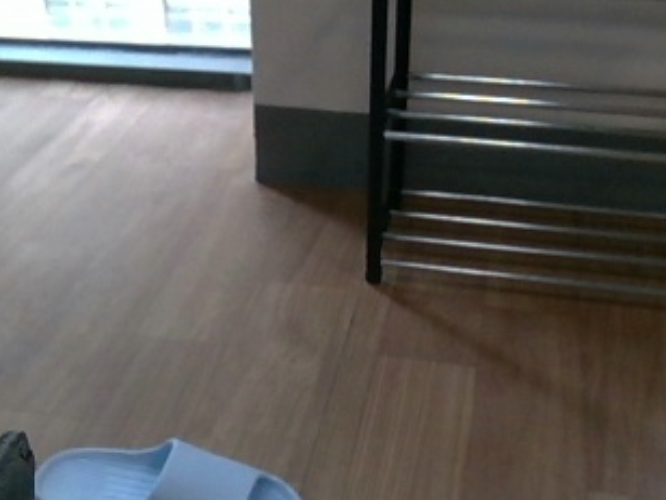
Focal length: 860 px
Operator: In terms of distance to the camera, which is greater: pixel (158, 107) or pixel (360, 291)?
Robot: Pixel (158, 107)
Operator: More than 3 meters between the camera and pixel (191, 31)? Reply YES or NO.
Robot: NO
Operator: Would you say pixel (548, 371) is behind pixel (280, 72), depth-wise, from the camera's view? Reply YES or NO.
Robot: NO
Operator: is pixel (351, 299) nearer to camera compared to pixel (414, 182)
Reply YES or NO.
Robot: YES
